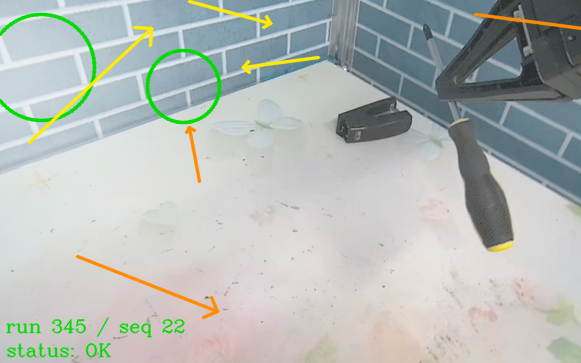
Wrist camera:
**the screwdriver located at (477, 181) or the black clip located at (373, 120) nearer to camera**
screwdriver

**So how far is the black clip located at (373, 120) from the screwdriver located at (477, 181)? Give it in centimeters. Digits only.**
28.9

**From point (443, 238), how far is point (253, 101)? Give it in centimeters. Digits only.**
31.8

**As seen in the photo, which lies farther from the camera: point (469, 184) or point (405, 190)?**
point (405, 190)

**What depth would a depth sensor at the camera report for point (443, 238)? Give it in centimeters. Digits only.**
41.2

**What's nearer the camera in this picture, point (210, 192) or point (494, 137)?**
point (210, 192)

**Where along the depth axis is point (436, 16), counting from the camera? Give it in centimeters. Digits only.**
57.3

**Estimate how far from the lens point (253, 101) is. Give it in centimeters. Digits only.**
58.6

